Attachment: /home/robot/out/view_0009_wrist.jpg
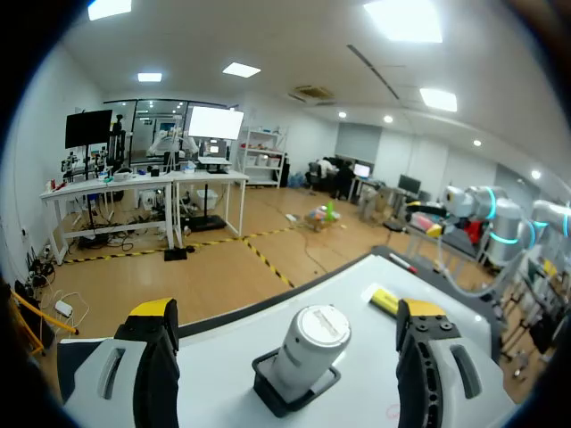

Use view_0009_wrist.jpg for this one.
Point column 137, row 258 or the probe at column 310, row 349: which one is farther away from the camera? point column 137, row 258
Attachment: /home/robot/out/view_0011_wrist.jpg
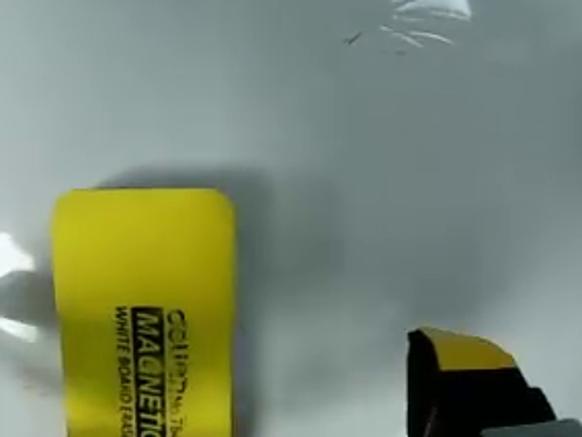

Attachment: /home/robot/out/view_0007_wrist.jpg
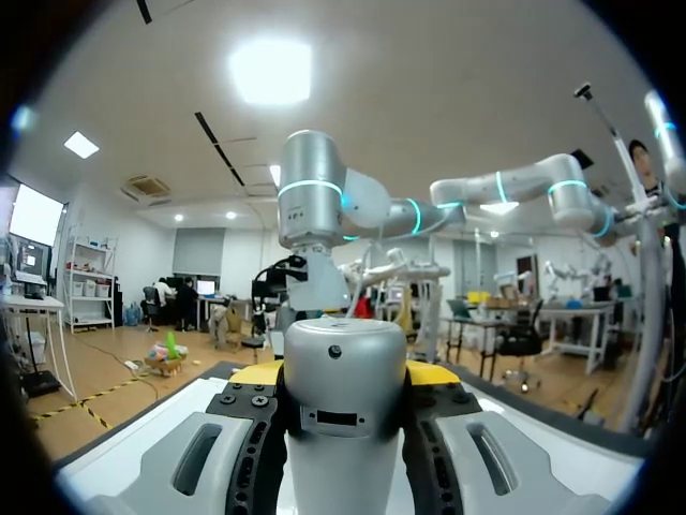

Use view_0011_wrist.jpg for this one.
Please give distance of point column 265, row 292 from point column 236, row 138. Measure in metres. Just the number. 0.05
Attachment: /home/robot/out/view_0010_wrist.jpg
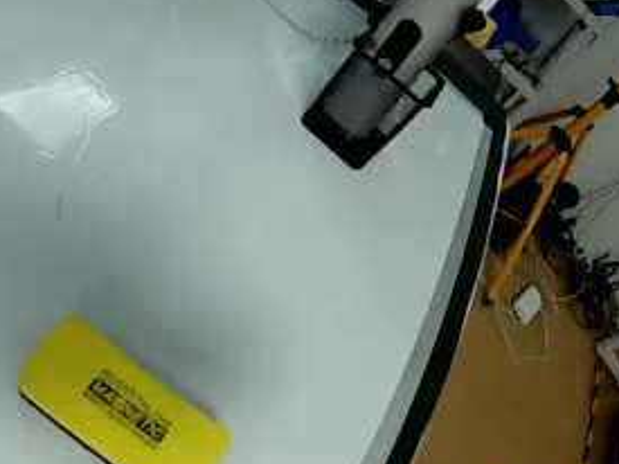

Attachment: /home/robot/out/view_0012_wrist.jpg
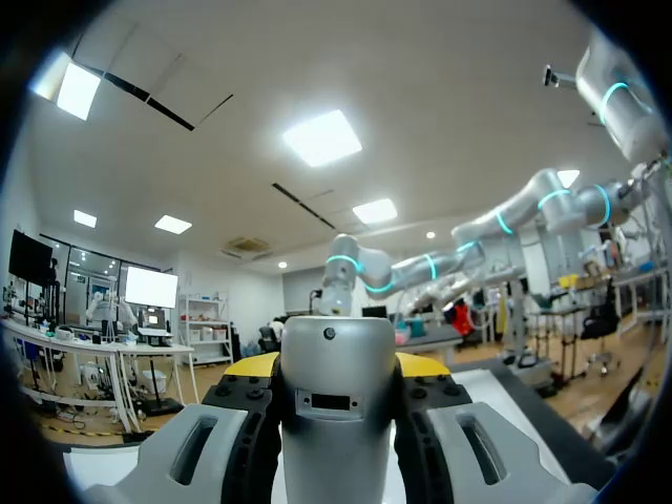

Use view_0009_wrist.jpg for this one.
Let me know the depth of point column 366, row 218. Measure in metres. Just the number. 3.74
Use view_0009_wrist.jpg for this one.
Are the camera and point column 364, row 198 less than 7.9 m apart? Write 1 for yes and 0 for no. 1
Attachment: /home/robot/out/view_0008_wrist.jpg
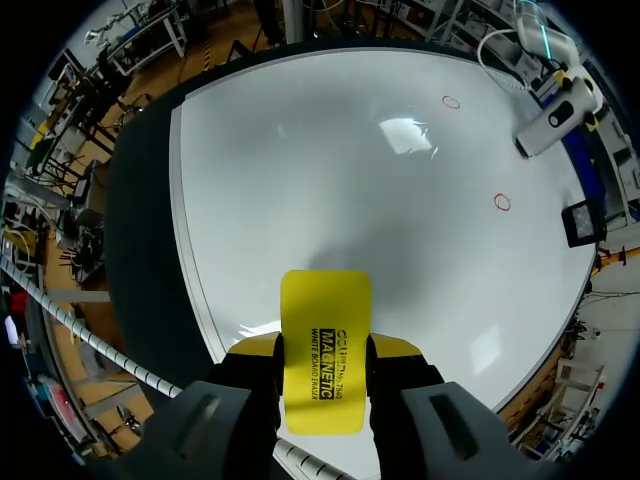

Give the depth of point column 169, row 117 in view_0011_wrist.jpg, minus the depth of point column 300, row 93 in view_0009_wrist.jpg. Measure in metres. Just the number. -3.60
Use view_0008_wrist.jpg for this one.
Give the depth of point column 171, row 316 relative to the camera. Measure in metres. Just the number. 0.16
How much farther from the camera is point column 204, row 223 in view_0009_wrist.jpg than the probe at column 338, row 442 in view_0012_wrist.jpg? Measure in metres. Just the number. 2.19
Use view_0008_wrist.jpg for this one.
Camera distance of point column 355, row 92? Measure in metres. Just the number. 0.21
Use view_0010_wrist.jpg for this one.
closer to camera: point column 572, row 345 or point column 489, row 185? point column 489, row 185
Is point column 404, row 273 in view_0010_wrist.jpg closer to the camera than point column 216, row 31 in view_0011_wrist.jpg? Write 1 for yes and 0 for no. 0
